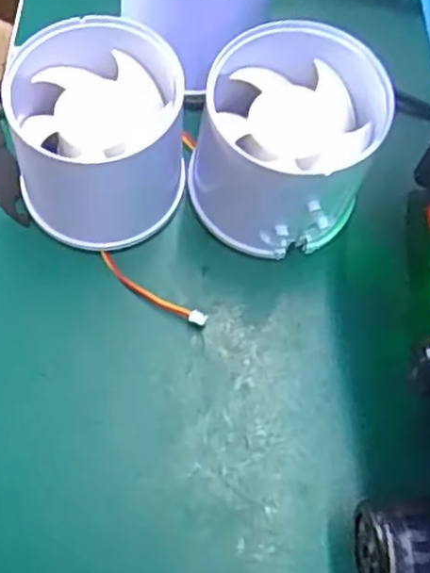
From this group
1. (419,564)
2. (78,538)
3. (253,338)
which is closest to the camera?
(419,564)

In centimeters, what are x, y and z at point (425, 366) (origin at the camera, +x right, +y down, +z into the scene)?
(5.3, 2.0, 20.1)

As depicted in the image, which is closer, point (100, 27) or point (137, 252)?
point (100, 27)

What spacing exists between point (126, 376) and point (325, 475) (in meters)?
0.06

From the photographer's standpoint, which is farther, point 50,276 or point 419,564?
point 50,276

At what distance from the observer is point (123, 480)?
21.9cm

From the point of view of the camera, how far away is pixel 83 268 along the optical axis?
24.4 cm

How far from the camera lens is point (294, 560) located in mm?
216

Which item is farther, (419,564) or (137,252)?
(137,252)

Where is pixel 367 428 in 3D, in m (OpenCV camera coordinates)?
(0.044, 0.041, 0.230)

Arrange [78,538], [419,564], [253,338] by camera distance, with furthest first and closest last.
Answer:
[253,338]
[78,538]
[419,564]

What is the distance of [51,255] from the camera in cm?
24.5

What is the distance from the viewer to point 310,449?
0.745 feet

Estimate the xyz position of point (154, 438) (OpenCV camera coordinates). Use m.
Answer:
(-0.018, 0.045, 0.224)

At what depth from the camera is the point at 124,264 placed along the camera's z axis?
0.25 metres

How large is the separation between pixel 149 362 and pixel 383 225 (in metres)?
0.09

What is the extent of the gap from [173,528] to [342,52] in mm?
148

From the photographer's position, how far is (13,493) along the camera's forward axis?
215 millimetres

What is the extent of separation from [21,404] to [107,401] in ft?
0.09

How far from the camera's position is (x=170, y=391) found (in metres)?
0.23

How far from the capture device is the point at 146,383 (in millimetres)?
231

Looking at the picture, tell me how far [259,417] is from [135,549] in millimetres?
52

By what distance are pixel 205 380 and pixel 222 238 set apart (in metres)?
0.05
